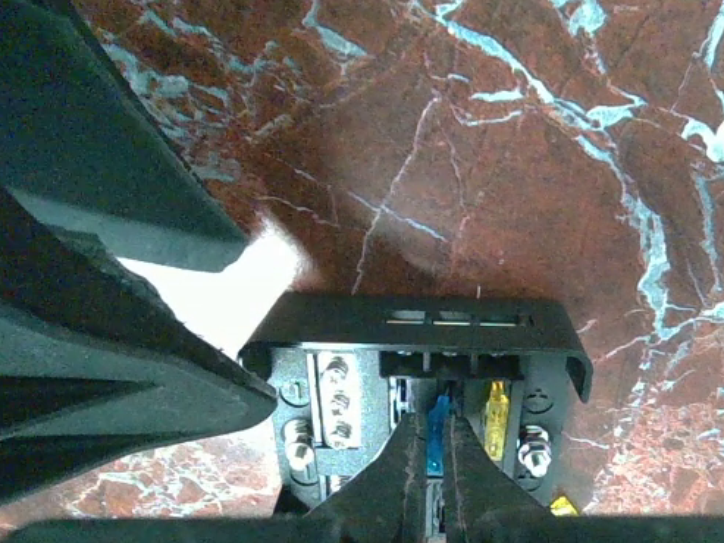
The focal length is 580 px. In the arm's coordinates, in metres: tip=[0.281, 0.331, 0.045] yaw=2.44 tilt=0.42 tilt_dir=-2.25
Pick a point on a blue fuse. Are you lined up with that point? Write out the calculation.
Blue fuse: at (442, 407)
Where the gripper would land: (424, 366)
Offset right in the picture: about 0.006 m
Offset up in the picture: about 0.002 m
Picture right, in the arm's axes = (cos(yaw), sin(yaw)) = (cos(2.44), sin(2.44)) = (-0.764, 0.645)
Picture up, in the arm's axes = (-sin(yaw), cos(yaw)) = (-0.645, -0.764)
Move = offset right * picture right + offset up * picture up = 0.006 * (-0.764, 0.645) + 0.002 * (-0.645, -0.764) = (-0.006, 0.002) m
Target = tip + move = (0.281, 0.331) + (-0.006, 0.002) = (0.275, 0.333) m
Distance to move = sqrt((-0.006)^2 + 0.002^2) = 0.006 m
Lined up (within 0.02 m)? 0.006 < 0.02, so yes
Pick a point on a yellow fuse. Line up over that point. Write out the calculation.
Yellow fuse: at (498, 407)
Where the gripper would land: (424, 366)
Offset right in the picture: about 0.021 m
Offset up in the picture: about 0.003 m
Picture right, in the arm's axes = (cos(yaw), sin(yaw)) = (cos(2.44), sin(2.44)) = (-0.764, 0.645)
Picture up, in the arm's axes = (-sin(yaw), cos(yaw)) = (-0.645, -0.764)
Move = offset right * picture right + offset up * picture up = 0.021 * (-0.764, 0.645) + 0.003 * (-0.645, -0.764) = (-0.018, 0.011) m
Target = tip + move = (0.281, 0.331) + (-0.018, 0.011) = (0.263, 0.342) m
Distance to move = sqrt((-0.018)^2 + 0.011^2) = 0.021 m
Lined up before moving (within 0.02 m)? 0.021 >= 0.02, so no
